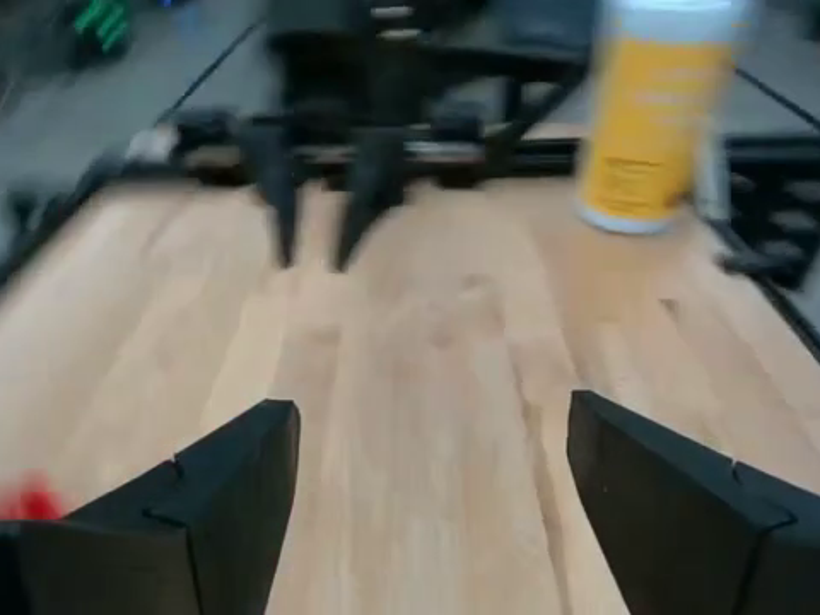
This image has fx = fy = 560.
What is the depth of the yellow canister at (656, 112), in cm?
48.4
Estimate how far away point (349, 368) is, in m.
0.439
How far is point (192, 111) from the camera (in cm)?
31.4
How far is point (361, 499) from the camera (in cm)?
34.8
